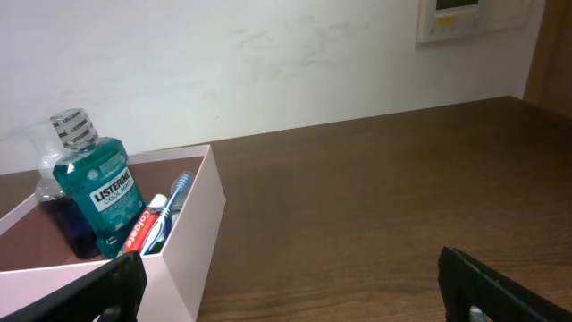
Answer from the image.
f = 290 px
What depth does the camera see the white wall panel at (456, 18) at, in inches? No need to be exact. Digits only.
22
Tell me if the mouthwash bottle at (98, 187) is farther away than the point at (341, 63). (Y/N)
N
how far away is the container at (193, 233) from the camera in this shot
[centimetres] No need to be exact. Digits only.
29
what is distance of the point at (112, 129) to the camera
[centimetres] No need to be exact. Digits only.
60
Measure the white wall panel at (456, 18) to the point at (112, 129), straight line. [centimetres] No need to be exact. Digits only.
72
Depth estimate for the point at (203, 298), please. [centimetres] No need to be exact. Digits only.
29
